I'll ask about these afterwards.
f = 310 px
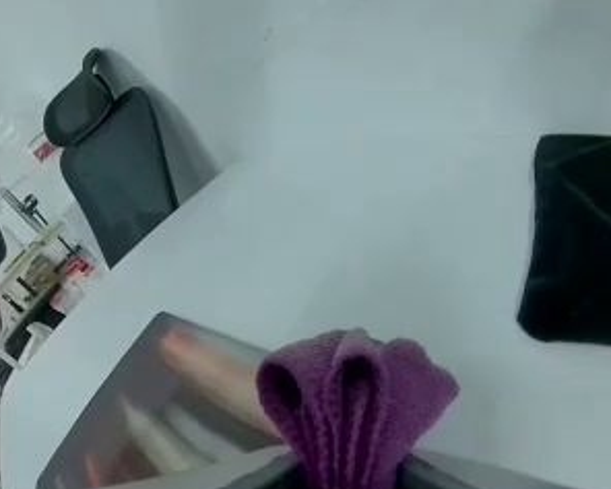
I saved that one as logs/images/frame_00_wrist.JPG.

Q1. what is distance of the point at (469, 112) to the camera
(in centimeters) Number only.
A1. 30.5

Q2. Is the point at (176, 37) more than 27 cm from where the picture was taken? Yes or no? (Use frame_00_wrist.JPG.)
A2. yes

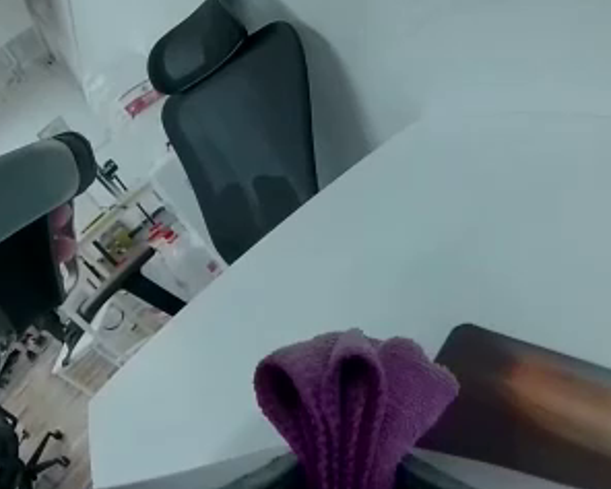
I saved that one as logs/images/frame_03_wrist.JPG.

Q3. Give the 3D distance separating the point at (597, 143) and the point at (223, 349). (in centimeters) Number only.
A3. 40.0

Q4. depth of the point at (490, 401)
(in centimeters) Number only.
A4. 11.6

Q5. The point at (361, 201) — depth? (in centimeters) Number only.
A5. 33.7

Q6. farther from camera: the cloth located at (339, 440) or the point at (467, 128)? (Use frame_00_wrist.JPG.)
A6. point at (467, 128)

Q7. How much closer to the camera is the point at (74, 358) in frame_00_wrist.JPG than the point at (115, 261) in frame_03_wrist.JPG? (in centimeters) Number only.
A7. 363.7

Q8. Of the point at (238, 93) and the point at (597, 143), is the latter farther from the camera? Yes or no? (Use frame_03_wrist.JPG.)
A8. no

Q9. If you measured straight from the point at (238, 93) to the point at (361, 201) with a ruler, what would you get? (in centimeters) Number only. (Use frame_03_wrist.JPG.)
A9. 48.3

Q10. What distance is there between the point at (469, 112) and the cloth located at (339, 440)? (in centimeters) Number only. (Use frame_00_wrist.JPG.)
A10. 34.9

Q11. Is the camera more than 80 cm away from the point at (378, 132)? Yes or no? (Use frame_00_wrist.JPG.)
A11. no

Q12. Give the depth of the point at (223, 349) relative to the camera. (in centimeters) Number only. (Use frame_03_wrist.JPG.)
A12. 24.9

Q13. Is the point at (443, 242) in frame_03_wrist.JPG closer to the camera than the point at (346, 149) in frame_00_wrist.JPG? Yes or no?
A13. yes

